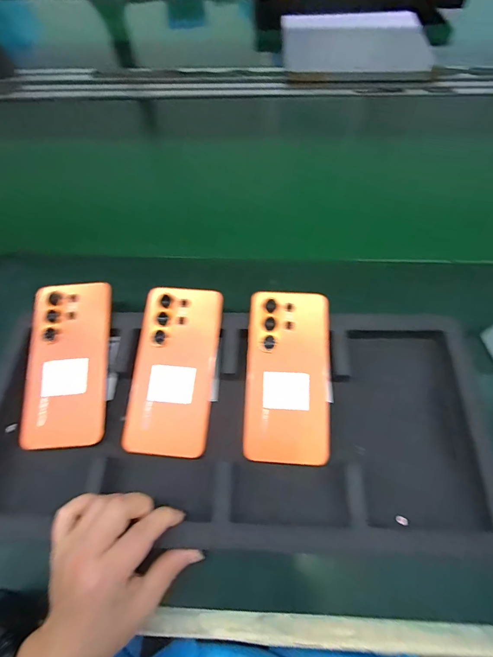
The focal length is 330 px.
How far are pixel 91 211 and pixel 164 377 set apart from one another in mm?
535

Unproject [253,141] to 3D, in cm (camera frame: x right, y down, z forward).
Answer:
(1.5, -39.8, 69.4)

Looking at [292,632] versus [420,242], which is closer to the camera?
[292,632]

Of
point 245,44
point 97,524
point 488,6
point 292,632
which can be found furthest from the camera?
point 245,44

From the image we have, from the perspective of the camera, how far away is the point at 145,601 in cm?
24.5

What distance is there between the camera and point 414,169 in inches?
26.25

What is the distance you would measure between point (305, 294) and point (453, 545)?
25.5cm

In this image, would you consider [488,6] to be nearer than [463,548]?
No

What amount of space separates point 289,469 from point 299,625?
0.12 meters

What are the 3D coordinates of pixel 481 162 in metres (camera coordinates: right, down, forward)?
(0.434, -0.307, 0.603)

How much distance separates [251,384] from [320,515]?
130 millimetres

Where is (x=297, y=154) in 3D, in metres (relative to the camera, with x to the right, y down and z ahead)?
(0.111, -0.377, 0.709)

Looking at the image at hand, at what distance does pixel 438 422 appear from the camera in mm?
322

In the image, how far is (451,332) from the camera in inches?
13.48

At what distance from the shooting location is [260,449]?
308 mm

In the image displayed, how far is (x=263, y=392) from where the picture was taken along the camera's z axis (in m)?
0.32

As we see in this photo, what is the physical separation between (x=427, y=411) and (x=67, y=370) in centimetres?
36.6

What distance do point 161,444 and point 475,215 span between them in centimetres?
67.6

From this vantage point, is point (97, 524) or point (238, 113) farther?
point (238, 113)

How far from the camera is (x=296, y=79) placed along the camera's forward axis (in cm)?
69.1

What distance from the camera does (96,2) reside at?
2.998ft

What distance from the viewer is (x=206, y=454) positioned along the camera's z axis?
31.1cm

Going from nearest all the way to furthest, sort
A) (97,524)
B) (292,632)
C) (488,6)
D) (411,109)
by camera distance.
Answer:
(97,524) → (292,632) → (411,109) → (488,6)
